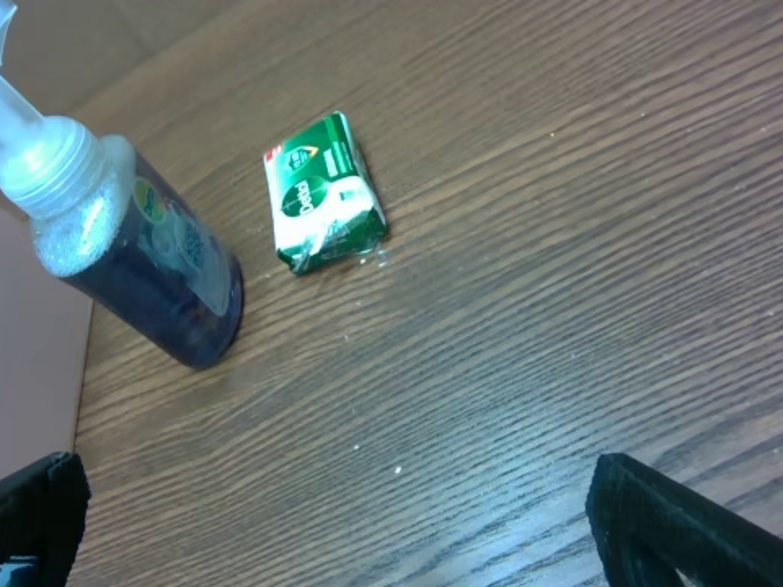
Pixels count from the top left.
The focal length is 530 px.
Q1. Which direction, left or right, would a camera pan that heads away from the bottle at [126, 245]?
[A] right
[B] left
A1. A

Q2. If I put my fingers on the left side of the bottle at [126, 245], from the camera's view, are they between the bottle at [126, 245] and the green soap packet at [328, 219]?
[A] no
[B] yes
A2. A

